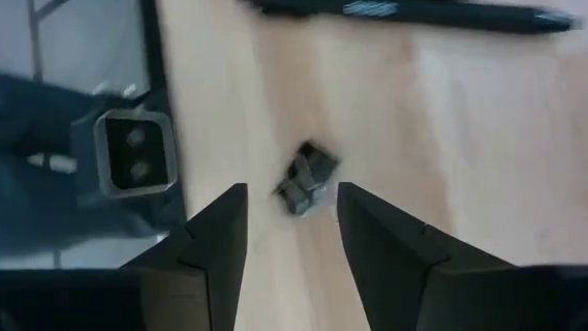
1. Am I right that the black binder clip is wider than 10 millimetres?
Yes.
2. How much length does the black binder clip have? I need it in millimeters.
35 millimetres.
3. Find the depth of the black binder clip. I need it in millimeters.
157 millimetres.
